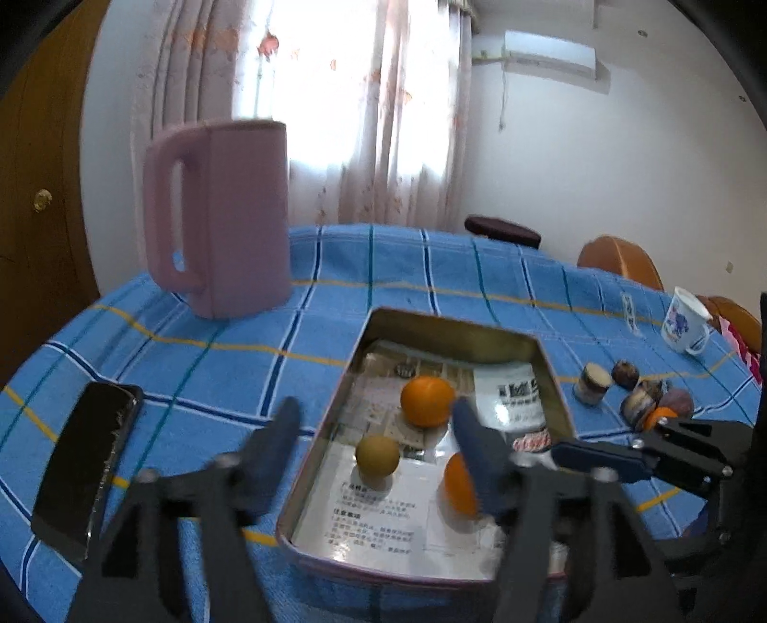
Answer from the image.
| the pink jug z distance from camera (centimetres) | 24.4 |
| estimated width of the yellow-green fruit (centimetres) | 2.4 |
| farther of the yellow-green fruit and the metal tray | metal tray |
